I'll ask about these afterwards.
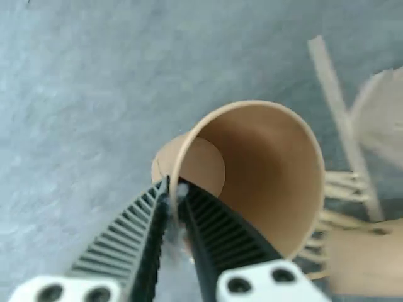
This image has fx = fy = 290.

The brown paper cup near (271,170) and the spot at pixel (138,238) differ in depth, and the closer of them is the spot at pixel (138,238).
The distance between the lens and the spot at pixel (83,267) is 8.3 centimeters.
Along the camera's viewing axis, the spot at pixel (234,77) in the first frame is 26.8 centimeters out.
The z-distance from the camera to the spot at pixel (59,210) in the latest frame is 27.8 centimeters.
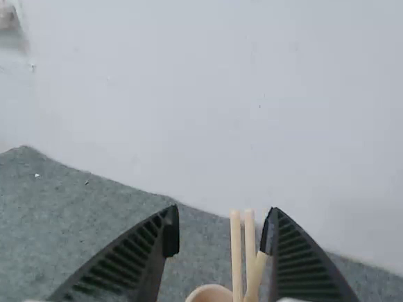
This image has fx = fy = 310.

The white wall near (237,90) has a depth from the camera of 37.3 centimeters.
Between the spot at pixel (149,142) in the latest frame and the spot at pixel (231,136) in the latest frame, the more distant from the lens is the spot at pixel (149,142) in the latest frame.
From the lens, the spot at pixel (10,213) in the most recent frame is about 48.8 centimeters away.
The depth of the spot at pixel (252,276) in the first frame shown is 7.4 centimeters.
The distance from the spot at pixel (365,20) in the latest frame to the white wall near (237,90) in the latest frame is 14.3 centimeters.
